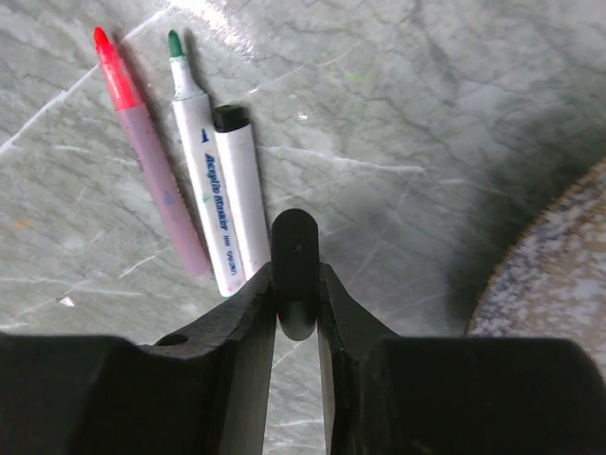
The surface at 140,271 is how far from the camera?
(A) 2.1 cm (B) 4.4 cm (C) 9.1 cm (D) 18.8 cm
(D)
Depth estimate for the surface at 359,148, please.
(A) 13.2 cm (B) 25.8 cm (C) 50.5 cm
(A)
Quick sanity check: the surface at 327,171 more than 30 cm out from the camera?
(A) No (B) Yes
(A)
Which one is closer to the lens, the surface at 582,85 or the surface at 270,205, in this image?
(A) the surface at 582,85 (B) the surface at 270,205
(A)
Say whether the surface at 136,172 is located less than 10 cm from the camera that shot this.
(A) Yes (B) No
(B)
Please tell me the depth of the surface at 441,171 as seen from the camera.
(A) 8.7 cm (B) 29.2 cm (C) 13.0 cm (D) 19.5 cm
(C)
